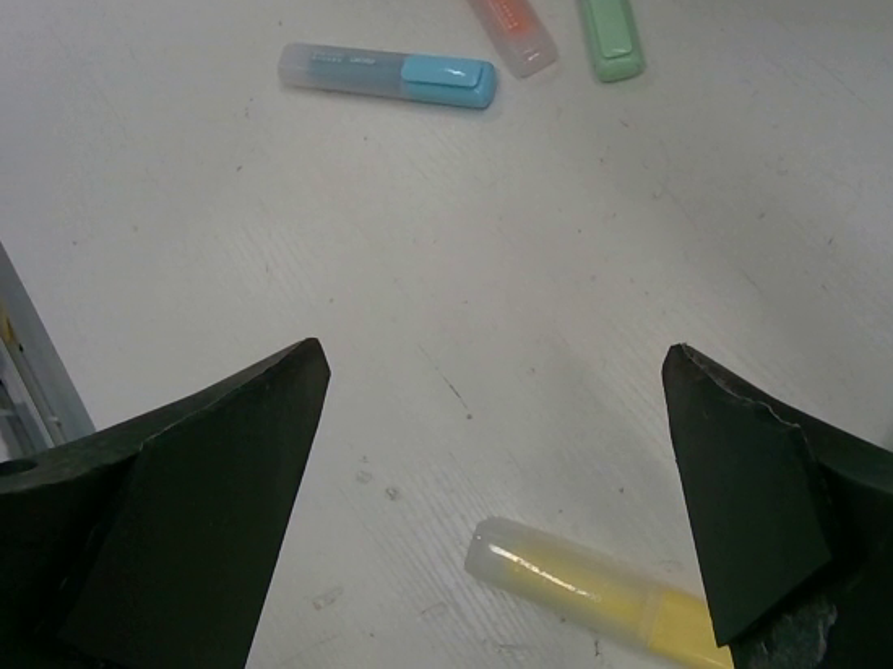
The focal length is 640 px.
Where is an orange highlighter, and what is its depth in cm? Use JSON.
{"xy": [521, 39], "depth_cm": 31.5}
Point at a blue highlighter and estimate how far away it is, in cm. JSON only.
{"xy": [463, 83], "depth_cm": 31.0}
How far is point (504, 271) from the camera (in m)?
0.298
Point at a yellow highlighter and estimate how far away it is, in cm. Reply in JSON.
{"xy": [643, 612], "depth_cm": 23.9}
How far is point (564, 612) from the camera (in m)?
0.250
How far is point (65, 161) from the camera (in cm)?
36.1
